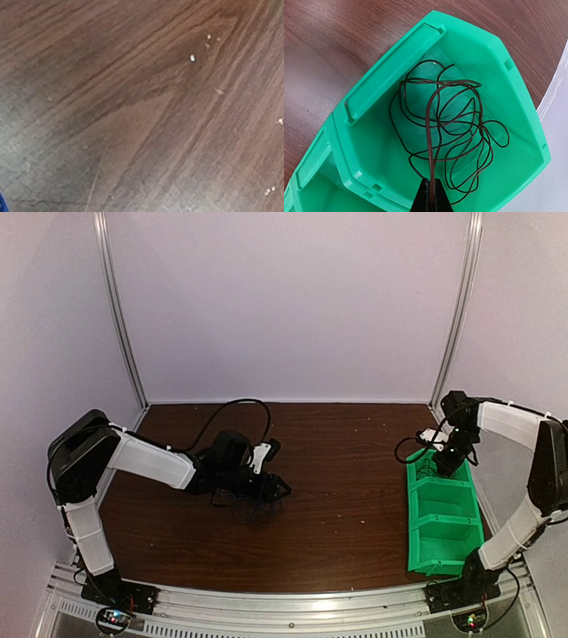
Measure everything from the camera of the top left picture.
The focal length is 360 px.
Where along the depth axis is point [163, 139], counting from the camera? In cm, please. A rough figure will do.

The camera is separated from point [163, 139] by 17 centimeters.

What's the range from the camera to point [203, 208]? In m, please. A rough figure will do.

The camera sees point [203, 208] at a depth of 0.17 meters.

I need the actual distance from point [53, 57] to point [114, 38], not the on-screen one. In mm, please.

From point [53, 57] to point [114, 38] it is 34 millimeters.

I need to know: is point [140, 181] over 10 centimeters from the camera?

Yes.

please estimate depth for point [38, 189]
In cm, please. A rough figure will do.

The depth of point [38, 189] is 14 centimeters.

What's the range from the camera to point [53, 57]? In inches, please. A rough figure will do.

Measured from the camera, point [53, 57] is 6 inches away.

